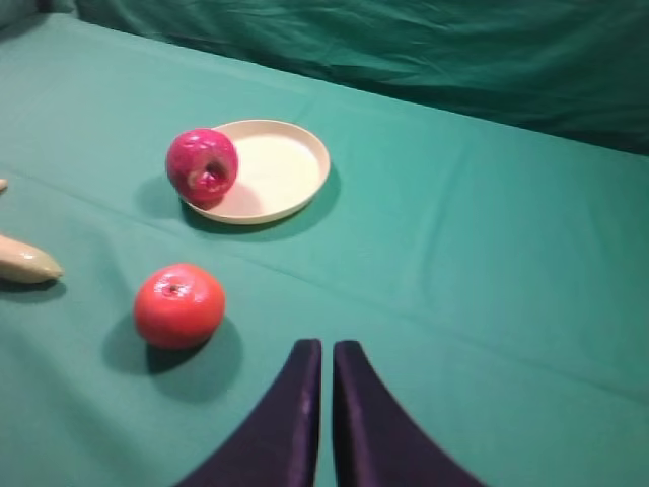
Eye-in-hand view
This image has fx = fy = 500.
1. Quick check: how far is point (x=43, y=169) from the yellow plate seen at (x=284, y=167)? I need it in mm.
299mm
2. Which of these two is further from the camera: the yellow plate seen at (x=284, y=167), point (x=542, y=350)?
The yellow plate seen at (x=284, y=167)
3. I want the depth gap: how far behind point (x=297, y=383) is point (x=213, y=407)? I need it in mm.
319mm
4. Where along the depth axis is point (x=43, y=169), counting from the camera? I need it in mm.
622mm
